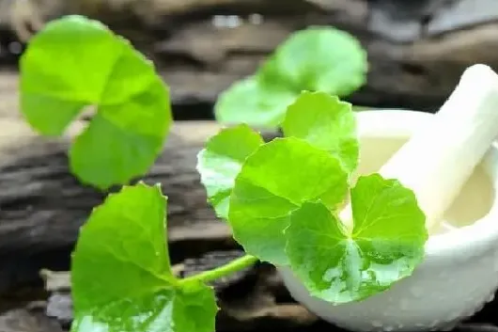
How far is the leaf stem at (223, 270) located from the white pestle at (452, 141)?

around 9 cm

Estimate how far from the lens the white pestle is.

around 41 cm

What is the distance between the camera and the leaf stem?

around 42 cm

